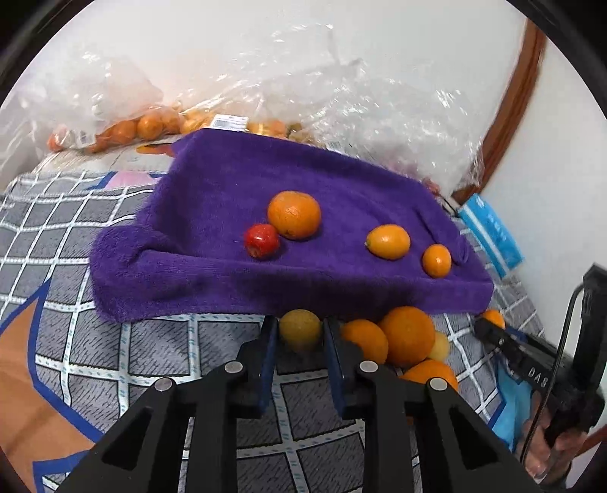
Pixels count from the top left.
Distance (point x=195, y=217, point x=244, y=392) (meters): 0.14
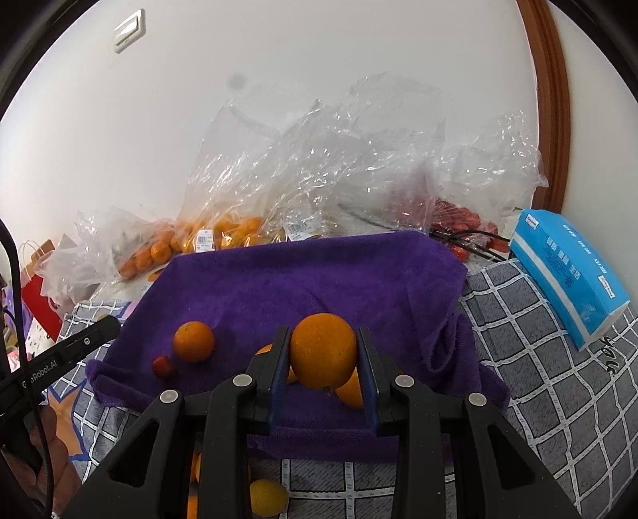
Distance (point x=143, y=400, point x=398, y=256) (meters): 0.28
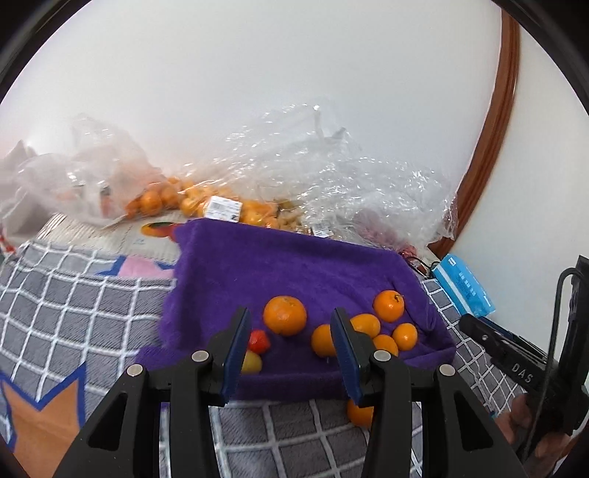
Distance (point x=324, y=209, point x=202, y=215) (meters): 0.19
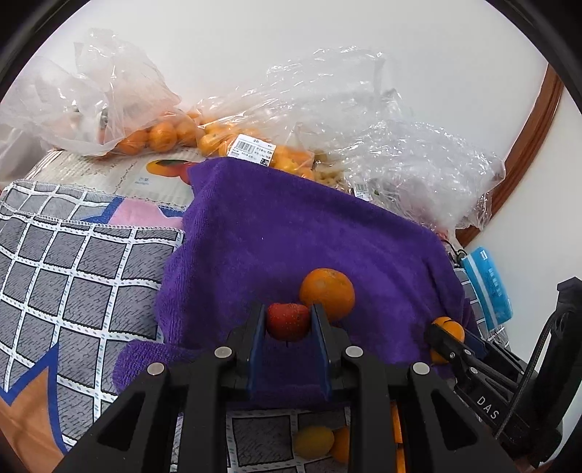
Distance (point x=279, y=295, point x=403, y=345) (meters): 0.13
